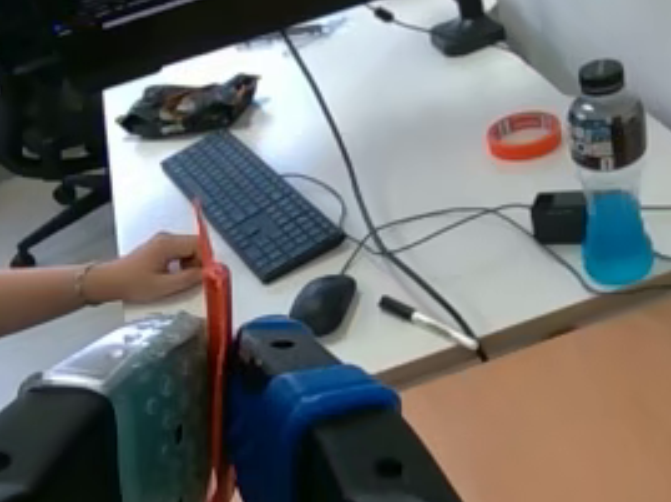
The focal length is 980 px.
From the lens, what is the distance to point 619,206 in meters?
0.963

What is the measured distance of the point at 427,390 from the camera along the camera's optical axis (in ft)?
3.066

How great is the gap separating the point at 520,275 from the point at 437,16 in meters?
0.768

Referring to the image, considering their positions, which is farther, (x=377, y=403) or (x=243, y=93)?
(x=243, y=93)

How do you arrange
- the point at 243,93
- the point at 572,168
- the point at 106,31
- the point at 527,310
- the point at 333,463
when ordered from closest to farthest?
the point at 333,463, the point at 527,310, the point at 572,168, the point at 106,31, the point at 243,93

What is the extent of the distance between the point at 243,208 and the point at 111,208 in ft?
5.786

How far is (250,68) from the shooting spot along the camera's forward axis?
1.681 m

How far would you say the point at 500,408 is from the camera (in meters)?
0.892

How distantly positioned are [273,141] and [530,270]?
0.528m

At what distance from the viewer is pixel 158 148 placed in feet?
4.973

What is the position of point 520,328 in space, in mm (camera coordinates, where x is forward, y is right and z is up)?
(969, 182, -77)

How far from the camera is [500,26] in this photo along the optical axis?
60.99 inches

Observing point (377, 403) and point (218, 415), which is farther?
point (218, 415)

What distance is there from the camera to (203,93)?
61.21 inches

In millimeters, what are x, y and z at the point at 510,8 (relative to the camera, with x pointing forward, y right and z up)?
(1663, 289, 400)

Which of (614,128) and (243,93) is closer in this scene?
(614,128)

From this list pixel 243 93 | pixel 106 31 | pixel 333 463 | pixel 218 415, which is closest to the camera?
pixel 333 463

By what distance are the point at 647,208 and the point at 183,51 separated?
2.069 ft

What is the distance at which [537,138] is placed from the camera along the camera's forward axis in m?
1.236

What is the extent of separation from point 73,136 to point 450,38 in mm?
1324

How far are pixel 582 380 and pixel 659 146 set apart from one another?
40.5 centimetres

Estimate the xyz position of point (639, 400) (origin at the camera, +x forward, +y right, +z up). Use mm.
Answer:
(857, 268, -132)

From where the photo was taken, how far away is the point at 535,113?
1.294m
